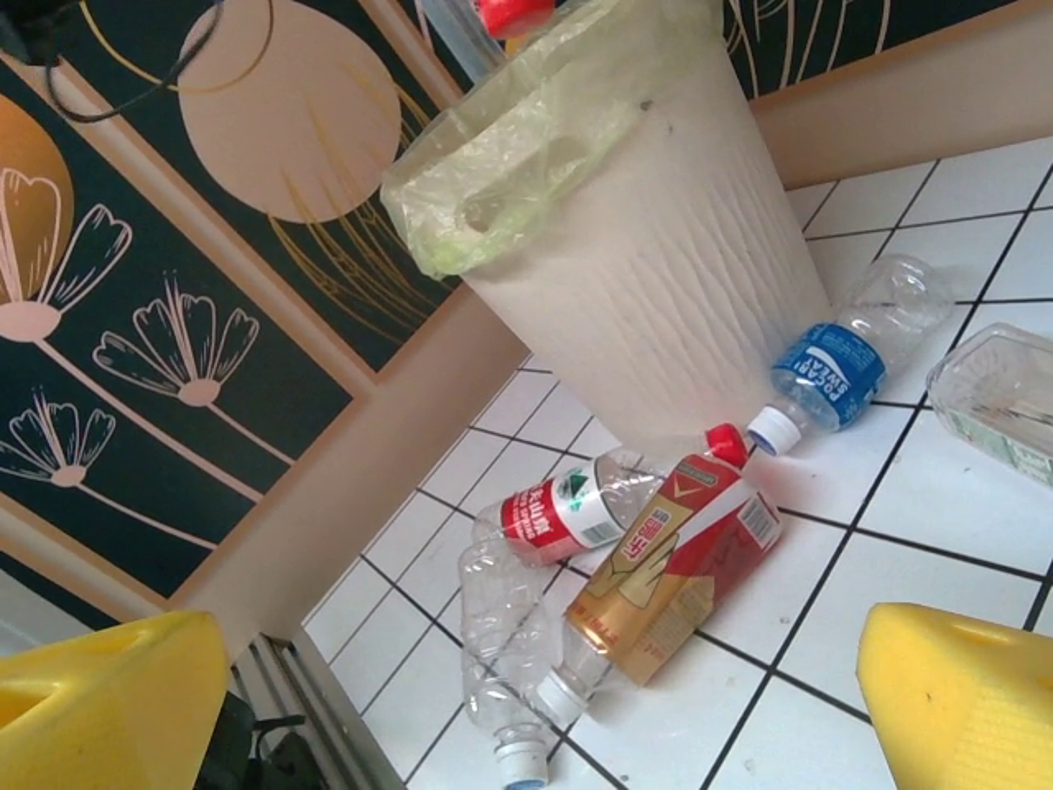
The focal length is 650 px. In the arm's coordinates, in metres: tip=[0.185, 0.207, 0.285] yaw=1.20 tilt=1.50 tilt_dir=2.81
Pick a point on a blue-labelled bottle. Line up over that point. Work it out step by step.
Blue-labelled bottle: pixel (834, 369)
Going straight down, the gripper lands: below the picture
Error right in the picture ~ 0.089 m
Error up in the picture ~ 0.306 m
Picture right, in the arm's axes = (cos(yaw), sin(yaw)) = (cos(1.20), sin(1.20)) = (0.362, 0.932)
Picture up, in the arm's axes = (-sin(yaw), cos(yaw)) = (-0.932, 0.362)
Move = error right * picture right + error up * picture up = 0.089 * (0.362, 0.932) + 0.306 * (-0.932, 0.362) = (-0.253, 0.194) m
New position = tip + move = (0.185, 0.207) + (-0.253, 0.194) = (-0.068, 0.401) m
Length of the move = sqrt((-0.253)**2 + 0.194**2) = 0.319 m
Lined up already (within 0.02 m)? 0.319 >= 0.02, so no
